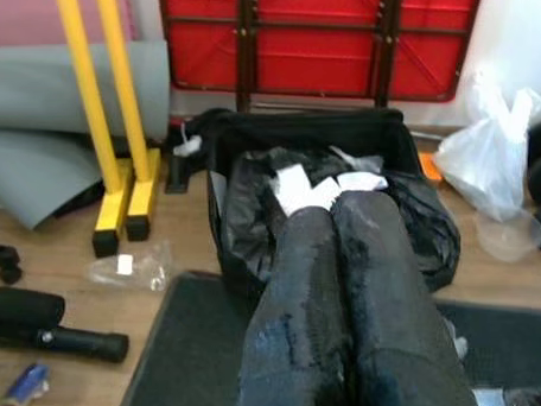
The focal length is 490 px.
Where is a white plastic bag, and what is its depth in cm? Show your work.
Position in the image: (482, 159)
Edges: (472, 203), (503, 98)
Apparent size = √((503 − 472)² + (203 − 98)²) = 109 px
True size ≈ 30.9 cm
Depth = focal length × true size ÷ apparent size = 490 × 30.9 ÷ 109 = 138.9 cm
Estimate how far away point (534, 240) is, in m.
1.248
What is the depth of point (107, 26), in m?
1.063
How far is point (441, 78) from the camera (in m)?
1.420
